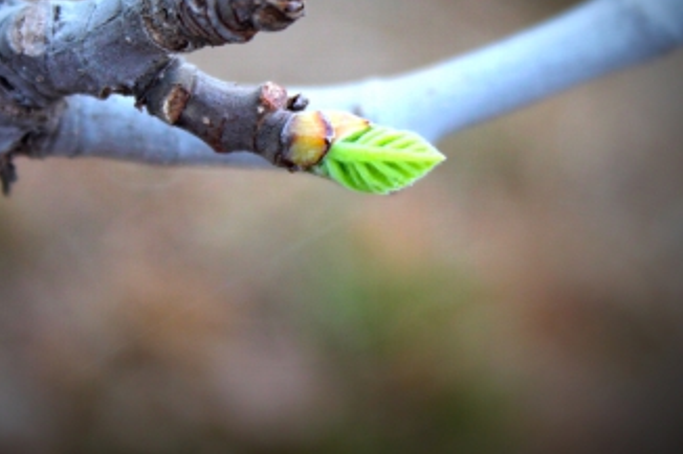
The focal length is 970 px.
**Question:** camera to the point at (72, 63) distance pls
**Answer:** Roughly 14.6 cm from the viewpoint.

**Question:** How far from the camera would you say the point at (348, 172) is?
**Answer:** It's 13.8 cm away.

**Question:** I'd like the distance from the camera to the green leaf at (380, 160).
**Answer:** Maybe 13.5 cm.

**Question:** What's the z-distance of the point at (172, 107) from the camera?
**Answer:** That's 14.4 cm.

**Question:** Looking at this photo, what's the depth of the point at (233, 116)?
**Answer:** Maybe 14.3 cm.

